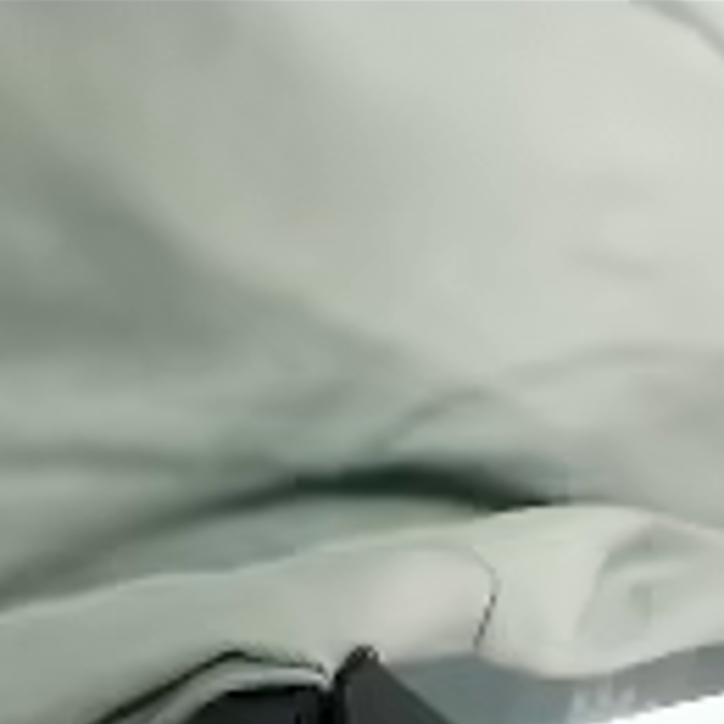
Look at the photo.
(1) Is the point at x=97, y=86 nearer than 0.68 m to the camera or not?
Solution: yep
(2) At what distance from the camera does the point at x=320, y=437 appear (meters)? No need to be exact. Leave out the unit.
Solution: 0.34
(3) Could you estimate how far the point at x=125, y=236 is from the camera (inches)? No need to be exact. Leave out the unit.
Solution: 11
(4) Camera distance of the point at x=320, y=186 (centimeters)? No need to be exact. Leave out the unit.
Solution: 33
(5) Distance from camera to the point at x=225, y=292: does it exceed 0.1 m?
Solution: yep
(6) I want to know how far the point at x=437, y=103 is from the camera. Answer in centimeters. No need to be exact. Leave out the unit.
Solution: 35
